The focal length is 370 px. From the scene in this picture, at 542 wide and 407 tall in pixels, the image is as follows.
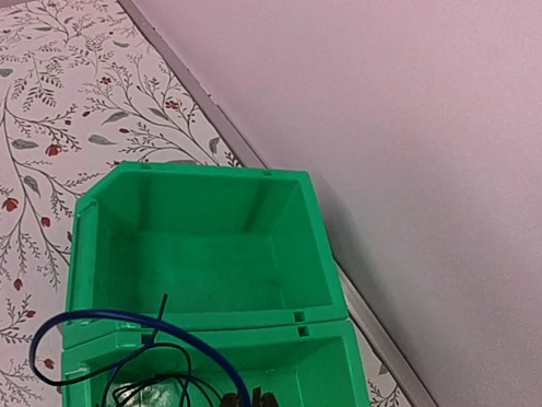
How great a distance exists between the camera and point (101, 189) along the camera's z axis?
0.25 m

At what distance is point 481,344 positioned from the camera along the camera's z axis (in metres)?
0.25

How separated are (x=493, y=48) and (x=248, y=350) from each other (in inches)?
9.18

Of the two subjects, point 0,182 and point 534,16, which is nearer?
point 534,16

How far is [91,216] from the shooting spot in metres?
0.25

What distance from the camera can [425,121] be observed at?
243 millimetres

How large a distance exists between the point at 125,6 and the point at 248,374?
591 millimetres

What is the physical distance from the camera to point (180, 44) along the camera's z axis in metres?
0.48

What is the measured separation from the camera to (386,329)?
0.33m

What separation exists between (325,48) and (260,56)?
3.58 inches

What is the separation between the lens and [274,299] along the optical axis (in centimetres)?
30.1

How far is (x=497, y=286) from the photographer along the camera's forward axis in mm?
229

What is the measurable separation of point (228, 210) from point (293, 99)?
0.417ft

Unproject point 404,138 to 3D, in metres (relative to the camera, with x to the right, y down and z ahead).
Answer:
(0.099, -0.048, 0.262)

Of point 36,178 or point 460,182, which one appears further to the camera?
point 36,178

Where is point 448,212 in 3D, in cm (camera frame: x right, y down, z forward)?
(12.9, 0.6, 25.0)

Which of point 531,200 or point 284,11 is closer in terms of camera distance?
point 531,200
